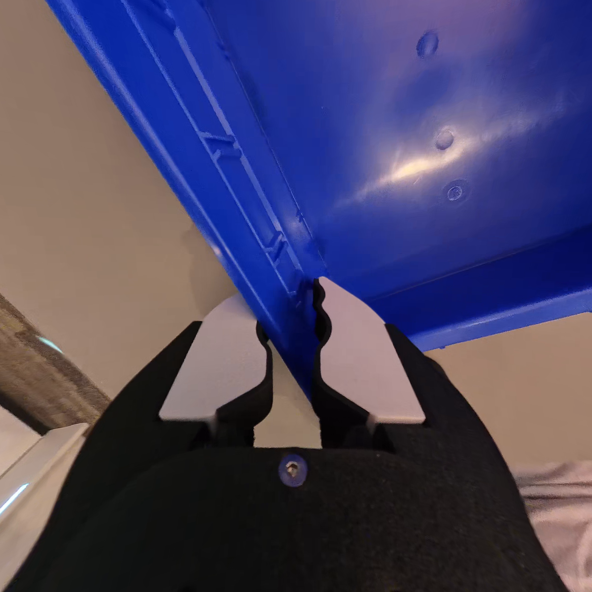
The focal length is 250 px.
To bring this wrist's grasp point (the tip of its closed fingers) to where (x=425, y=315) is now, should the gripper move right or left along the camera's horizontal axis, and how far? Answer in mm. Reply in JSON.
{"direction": "right", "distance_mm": 84}

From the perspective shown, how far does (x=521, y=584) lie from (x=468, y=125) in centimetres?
17.9

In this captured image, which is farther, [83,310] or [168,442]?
[83,310]

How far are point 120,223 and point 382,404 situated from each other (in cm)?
22.0

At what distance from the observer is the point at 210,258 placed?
19.8 centimetres

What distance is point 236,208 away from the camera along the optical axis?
96 millimetres

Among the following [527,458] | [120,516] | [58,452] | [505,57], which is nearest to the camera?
[120,516]

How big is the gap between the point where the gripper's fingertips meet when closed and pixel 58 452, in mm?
2388

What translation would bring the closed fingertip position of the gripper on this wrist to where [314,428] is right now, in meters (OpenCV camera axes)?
(0.022, 0.161, 0.143)

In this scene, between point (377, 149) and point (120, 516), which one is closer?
point (120, 516)

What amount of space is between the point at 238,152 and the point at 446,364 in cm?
23.0

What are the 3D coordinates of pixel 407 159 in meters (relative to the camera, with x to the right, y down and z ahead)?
(0.066, -0.080, 0.146)

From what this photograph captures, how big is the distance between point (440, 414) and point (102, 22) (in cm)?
13.3

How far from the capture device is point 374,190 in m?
0.156

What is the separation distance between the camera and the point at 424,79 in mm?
128

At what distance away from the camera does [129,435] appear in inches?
2.29

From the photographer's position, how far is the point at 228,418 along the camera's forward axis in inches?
2.54

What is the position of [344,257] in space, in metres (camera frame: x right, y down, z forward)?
(0.035, -0.028, 0.178)

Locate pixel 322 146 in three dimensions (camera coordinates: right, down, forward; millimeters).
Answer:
(16, -89, 147)

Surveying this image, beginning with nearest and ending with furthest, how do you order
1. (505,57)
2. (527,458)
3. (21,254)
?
(505,57)
(21,254)
(527,458)

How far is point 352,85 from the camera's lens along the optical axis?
13.2 centimetres

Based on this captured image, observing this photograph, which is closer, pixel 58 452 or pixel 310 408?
pixel 310 408

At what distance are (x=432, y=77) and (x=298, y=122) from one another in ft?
0.236

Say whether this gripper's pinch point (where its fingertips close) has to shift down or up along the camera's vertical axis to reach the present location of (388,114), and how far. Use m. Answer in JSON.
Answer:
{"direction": "up", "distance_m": 0.092}

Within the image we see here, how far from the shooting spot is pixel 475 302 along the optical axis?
15.1cm

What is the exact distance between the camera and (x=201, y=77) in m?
0.100

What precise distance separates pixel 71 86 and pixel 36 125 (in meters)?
0.040
